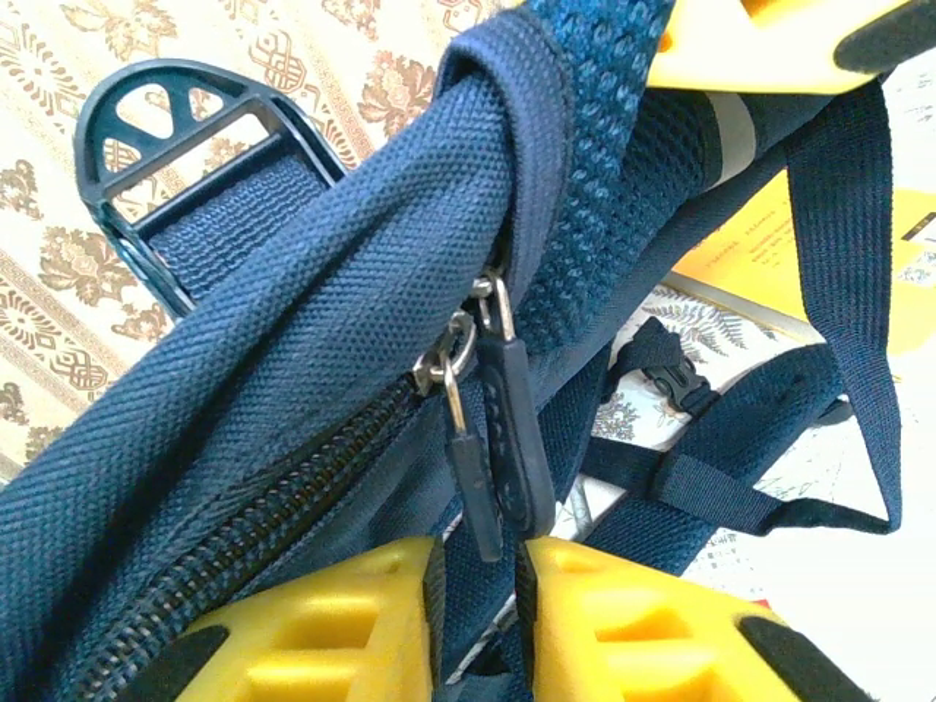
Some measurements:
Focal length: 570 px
the backpack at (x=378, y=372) camera distance: 7.2 centimetres
claw alignment to the backpack: 1.4 centimetres to the left / 3.8 centimetres up
